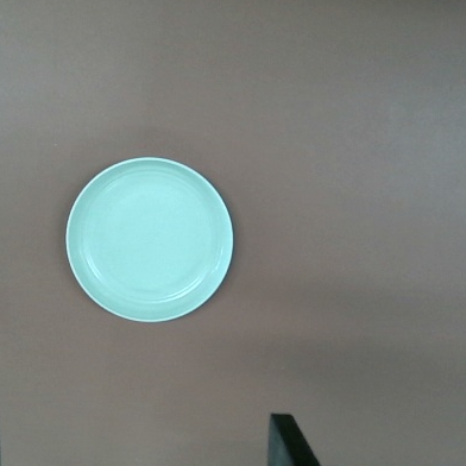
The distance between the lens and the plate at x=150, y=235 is 567 millimetres.
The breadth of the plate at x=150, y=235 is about 198 millimetres.
